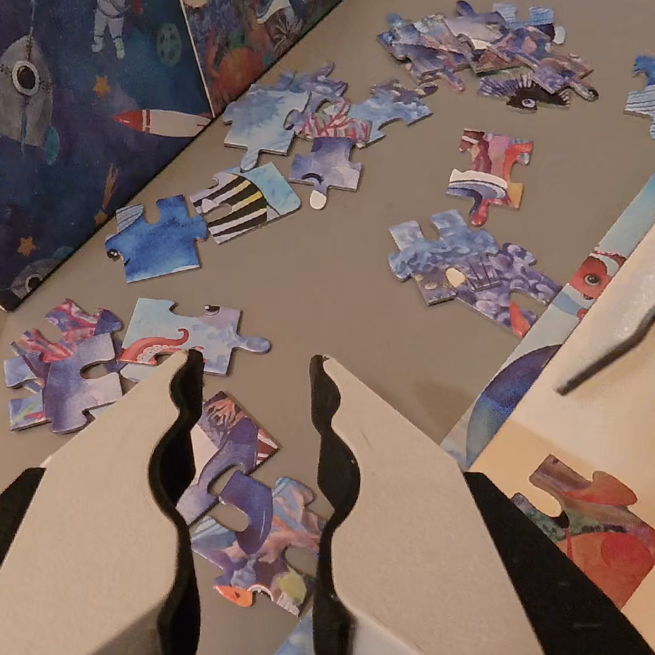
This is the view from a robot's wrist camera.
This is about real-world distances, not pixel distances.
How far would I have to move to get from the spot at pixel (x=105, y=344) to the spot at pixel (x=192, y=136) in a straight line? 5.1 in
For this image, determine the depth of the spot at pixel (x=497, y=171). 11.5 in
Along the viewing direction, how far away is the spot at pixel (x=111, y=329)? 9.1 in
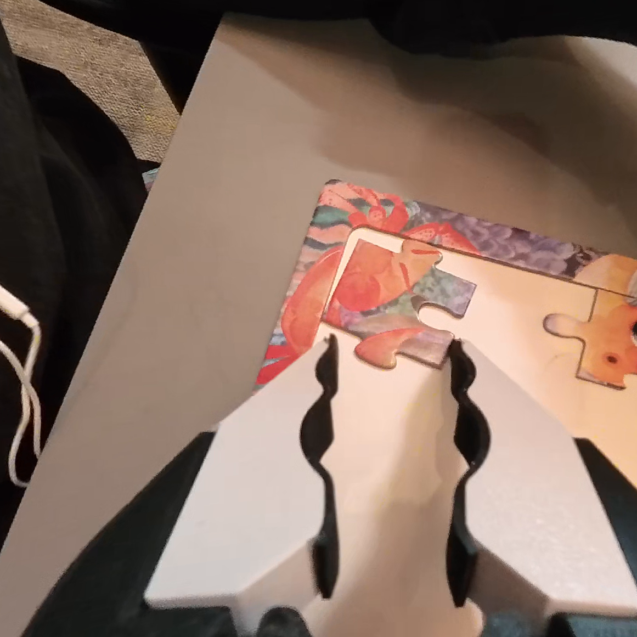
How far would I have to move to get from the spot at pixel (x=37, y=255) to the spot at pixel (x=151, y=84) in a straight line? 46.1 in
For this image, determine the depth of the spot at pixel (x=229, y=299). 6.9 in
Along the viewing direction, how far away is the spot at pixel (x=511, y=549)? 2.4 in
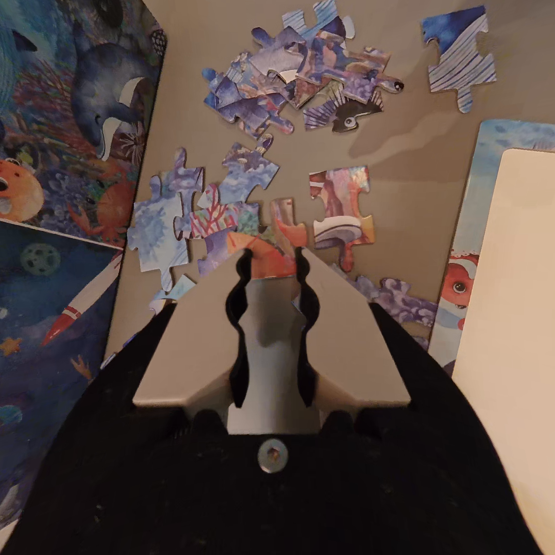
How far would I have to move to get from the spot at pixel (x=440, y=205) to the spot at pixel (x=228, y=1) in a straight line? 7.6 in
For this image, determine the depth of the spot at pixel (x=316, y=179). 6.1 in
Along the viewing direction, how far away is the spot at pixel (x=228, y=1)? 6.9 in
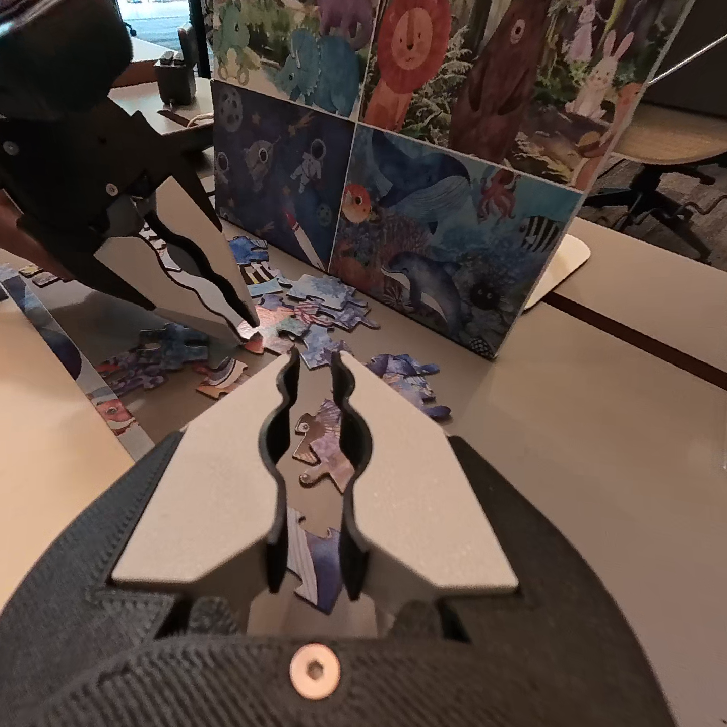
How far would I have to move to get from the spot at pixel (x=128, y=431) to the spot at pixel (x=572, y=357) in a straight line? 11.7 in
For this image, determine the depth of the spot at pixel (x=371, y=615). 6.6 in
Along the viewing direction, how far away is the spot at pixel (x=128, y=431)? 8.4 in
